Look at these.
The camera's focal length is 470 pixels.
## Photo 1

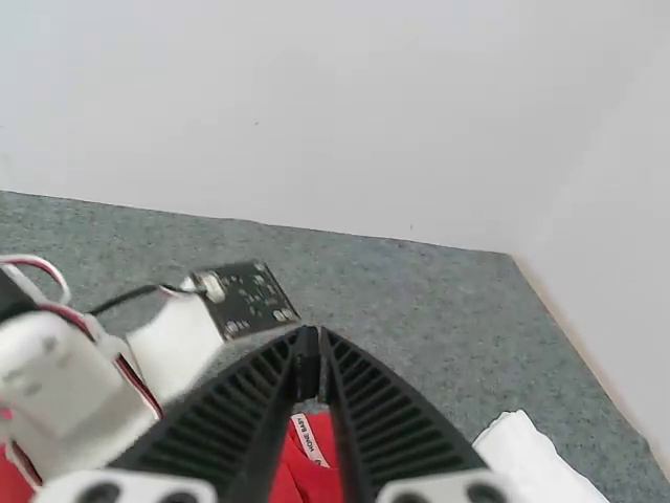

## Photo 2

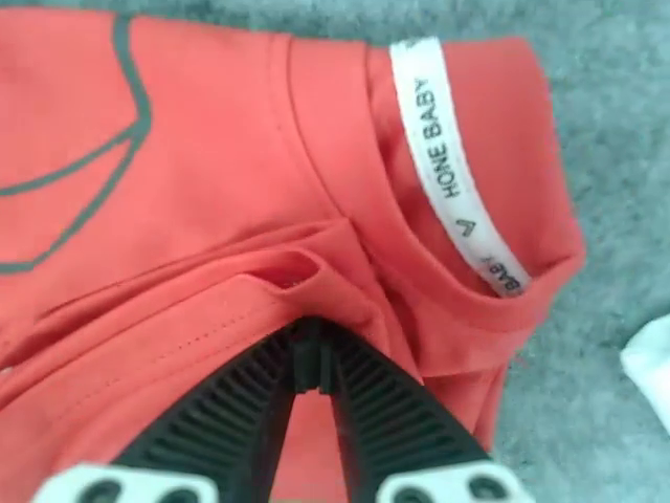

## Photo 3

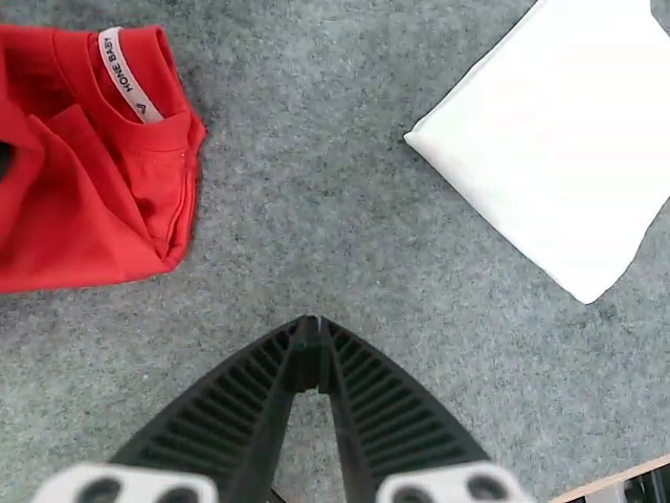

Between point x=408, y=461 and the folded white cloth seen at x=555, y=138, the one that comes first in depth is point x=408, y=461.
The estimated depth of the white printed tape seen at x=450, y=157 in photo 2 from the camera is 4.5 inches.
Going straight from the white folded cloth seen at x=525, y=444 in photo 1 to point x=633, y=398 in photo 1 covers 7.9 inches.
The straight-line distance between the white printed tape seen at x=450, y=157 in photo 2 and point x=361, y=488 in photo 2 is 3.0 inches.
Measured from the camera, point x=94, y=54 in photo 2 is 4.4 inches away.
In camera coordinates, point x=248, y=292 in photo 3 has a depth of 10.2 inches.
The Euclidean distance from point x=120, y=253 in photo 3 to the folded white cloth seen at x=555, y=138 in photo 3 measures 9.5 inches.
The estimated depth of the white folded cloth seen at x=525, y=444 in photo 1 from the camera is 15.4 inches.
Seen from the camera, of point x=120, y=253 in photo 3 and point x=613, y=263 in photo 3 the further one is point x=613, y=263 in photo 3.
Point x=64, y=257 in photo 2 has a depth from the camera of 4.9 inches.
